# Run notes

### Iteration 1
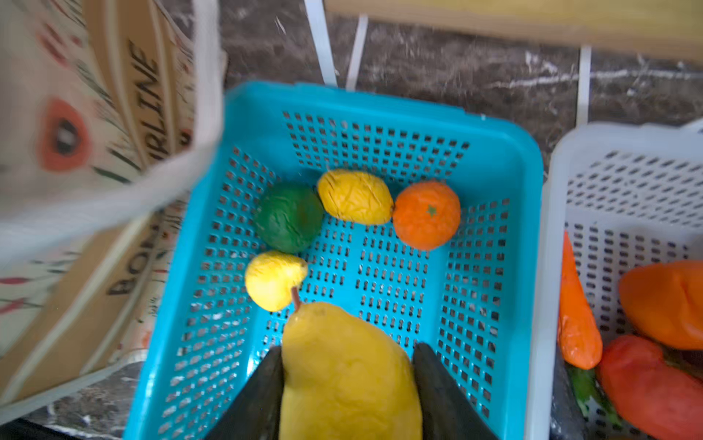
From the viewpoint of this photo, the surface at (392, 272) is 280 mm away.

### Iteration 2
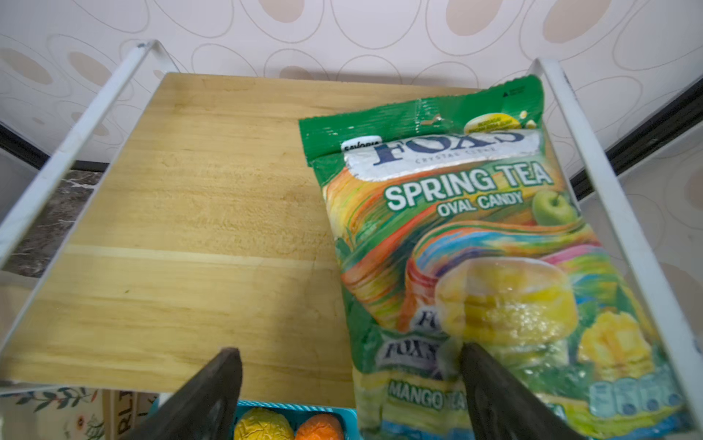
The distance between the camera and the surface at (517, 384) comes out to 70 mm.

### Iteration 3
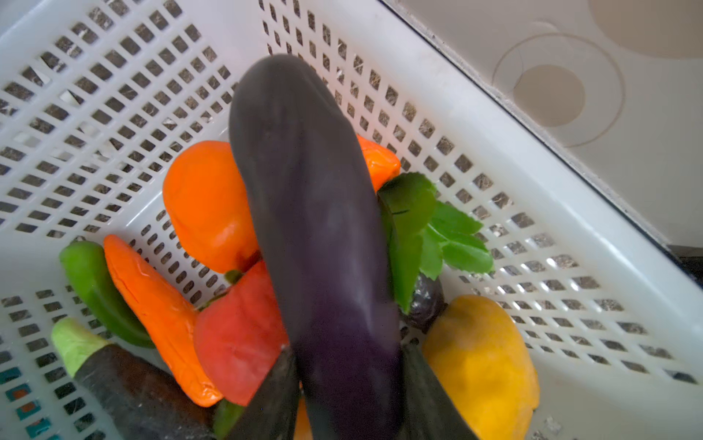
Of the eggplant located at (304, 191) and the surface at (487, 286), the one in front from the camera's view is the eggplant located at (304, 191).
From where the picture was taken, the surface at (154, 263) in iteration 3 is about 191 mm away.
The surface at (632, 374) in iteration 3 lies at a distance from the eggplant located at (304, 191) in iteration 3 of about 150 mm.
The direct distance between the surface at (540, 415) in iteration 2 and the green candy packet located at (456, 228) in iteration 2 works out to 55 mm.
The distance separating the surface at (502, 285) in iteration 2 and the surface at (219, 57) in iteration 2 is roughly 441 mm.
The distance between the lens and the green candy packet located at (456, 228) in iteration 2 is 96 mm.
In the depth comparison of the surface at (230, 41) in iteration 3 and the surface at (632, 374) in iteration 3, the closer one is the surface at (632, 374) in iteration 3.
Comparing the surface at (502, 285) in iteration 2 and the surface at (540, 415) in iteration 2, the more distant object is the surface at (502, 285) in iteration 2.
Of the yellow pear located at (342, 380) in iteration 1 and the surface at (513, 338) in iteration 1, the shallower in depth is the yellow pear located at (342, 380) in iteration 1.
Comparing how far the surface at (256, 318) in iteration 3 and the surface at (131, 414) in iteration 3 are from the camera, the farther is the surface at (131, 414) in iteration 3.
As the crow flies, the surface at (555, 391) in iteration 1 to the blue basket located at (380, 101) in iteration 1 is 274 mm.
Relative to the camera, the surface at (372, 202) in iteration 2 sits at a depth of 104 mm.
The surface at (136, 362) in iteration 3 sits 147 mm from the camera.
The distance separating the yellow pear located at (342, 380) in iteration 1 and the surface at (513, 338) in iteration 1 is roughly 149 mm.
